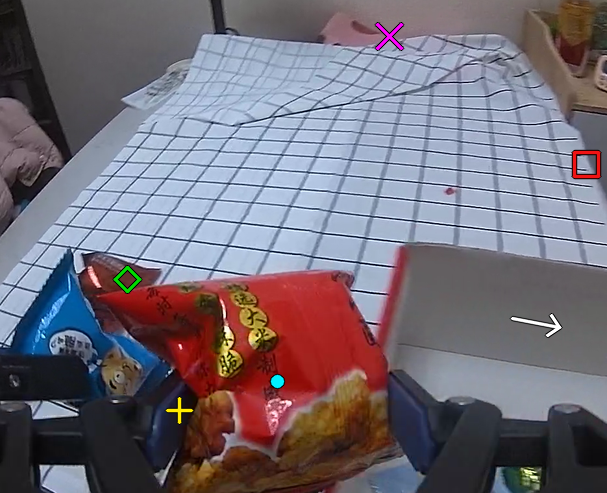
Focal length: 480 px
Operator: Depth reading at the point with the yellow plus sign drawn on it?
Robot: Around 11.2 cm
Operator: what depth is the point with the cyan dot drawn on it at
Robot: Around 12.0 cm
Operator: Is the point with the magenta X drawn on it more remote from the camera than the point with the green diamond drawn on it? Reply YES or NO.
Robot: YES
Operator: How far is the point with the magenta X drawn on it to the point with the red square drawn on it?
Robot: Around 58.8 cm
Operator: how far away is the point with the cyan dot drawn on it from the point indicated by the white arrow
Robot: Around 29.4 cm
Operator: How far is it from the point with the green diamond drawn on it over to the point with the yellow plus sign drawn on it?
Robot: Around 37.0 cm
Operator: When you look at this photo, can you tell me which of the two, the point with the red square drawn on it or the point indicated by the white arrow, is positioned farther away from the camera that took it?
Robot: The point with the red square drawn on it
